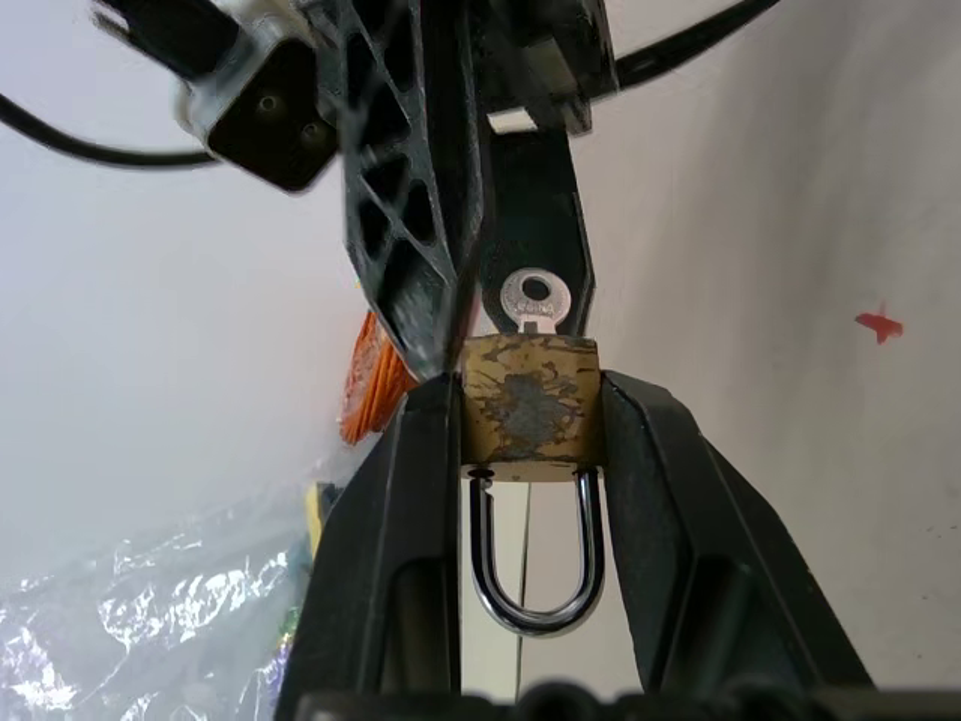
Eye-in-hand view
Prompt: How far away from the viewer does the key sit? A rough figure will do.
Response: 116 mm

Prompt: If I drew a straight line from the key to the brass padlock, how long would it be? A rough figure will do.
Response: 33 mm

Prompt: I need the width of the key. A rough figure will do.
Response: 14 mm

